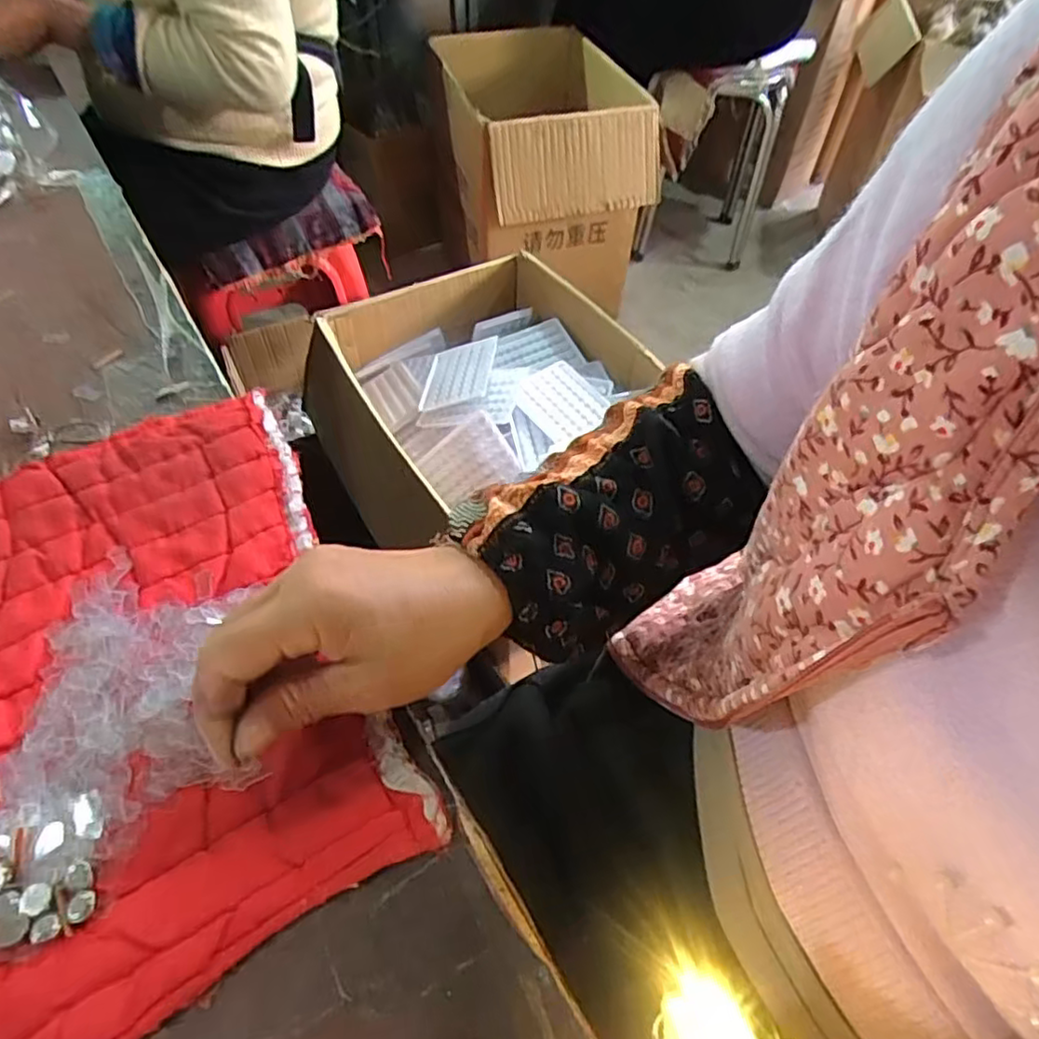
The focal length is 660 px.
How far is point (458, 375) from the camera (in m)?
0.85
